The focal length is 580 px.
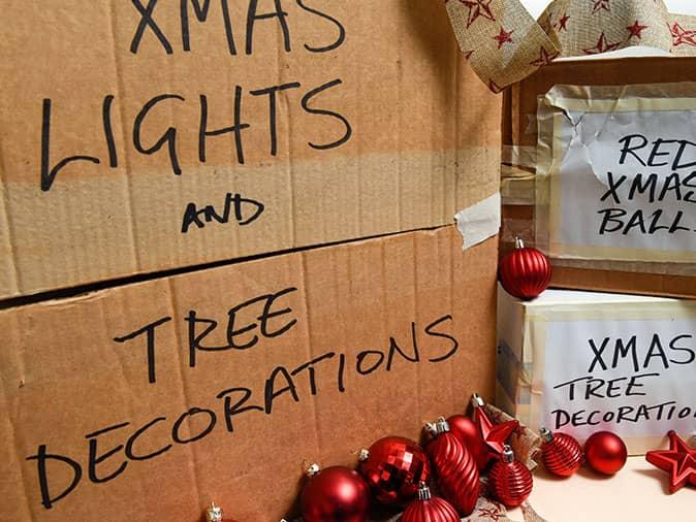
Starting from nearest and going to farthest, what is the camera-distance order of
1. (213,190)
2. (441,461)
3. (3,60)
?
(3,60)
(213,190)
(441,461)

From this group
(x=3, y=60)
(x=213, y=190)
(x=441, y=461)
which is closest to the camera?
(x=3, y=60)

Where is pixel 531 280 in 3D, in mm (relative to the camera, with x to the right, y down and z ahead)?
(208, 22, 660)

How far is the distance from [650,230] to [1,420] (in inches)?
26.3

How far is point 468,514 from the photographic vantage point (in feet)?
2.03

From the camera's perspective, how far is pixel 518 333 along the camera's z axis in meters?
0.69

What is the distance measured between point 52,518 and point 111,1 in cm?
42

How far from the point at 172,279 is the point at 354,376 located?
223 millimetres

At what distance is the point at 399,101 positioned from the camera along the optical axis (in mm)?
577

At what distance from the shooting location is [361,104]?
0.56 meters

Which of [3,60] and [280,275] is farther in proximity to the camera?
[280,275]

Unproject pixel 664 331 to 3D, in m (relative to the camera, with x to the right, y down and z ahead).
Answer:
(0.37, 0.08, 0.68)

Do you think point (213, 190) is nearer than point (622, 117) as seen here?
Yes

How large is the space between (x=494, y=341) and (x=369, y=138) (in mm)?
299

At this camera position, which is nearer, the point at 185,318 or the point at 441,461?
the point at 185,318

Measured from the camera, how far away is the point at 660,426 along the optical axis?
2.34ft

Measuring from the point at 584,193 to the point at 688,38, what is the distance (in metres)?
0.18

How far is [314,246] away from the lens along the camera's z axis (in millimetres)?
572

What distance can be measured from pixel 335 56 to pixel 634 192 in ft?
1.22

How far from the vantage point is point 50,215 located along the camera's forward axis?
447mm

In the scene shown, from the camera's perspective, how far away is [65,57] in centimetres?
43

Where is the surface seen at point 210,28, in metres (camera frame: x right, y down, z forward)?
(-0.11, -0.19, 0.48)

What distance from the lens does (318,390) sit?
1.98 feet
